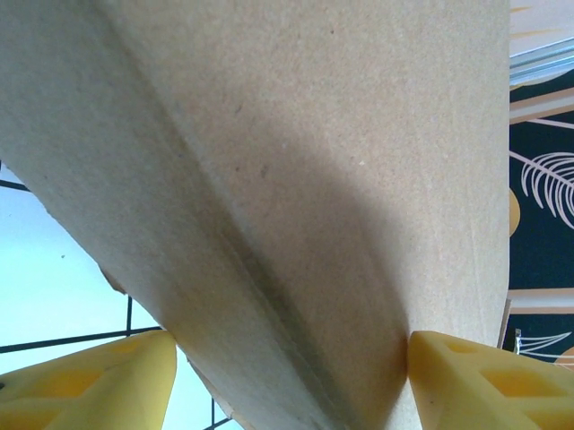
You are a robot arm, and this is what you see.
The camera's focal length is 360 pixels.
In the gripper's camera frame: up or down to point at the paper box at (296, 161)? Answer in a sentence.
Go up.
